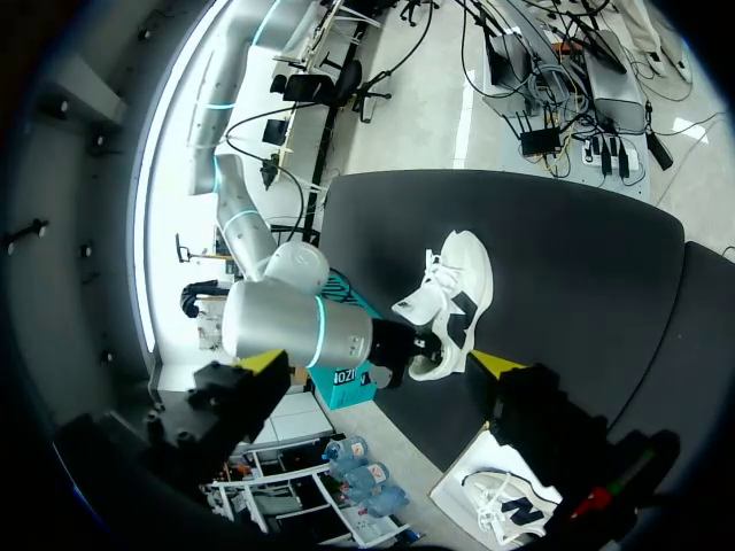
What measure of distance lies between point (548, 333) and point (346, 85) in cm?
247.0

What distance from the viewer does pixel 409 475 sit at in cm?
152.3

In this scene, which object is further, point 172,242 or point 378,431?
point 172,242

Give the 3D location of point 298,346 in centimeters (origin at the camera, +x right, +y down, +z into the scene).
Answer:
(-8.6, 8.8, 25.8)

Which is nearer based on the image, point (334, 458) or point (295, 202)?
point (334, 458)

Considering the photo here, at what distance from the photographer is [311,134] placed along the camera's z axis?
2.97 metres

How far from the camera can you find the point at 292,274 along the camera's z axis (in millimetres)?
315

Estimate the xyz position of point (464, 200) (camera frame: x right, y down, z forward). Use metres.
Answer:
(0.191, -0.144, 0.464)

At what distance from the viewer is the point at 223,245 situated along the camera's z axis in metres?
2.51

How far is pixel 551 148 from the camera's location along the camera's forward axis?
741 mm

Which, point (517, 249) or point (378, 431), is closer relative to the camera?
point (517, 249)

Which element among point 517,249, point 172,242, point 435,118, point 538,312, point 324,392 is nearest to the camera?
point 538,312

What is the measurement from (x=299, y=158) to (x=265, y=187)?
643 mm

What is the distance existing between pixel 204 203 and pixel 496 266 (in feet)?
10.47

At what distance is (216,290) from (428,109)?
2812mm

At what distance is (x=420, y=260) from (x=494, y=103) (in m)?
0.86

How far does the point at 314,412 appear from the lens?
2.88 m

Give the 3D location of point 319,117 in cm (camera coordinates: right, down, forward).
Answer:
(-76.2, -218.4, 292.4)

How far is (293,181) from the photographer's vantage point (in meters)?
3.00

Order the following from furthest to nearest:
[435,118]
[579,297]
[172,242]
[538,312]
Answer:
[172,242] > [435,118] > [538,312] > [579,297]

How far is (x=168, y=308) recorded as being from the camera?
2.47 m

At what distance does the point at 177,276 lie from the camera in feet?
8.05

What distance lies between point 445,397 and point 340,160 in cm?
290.2
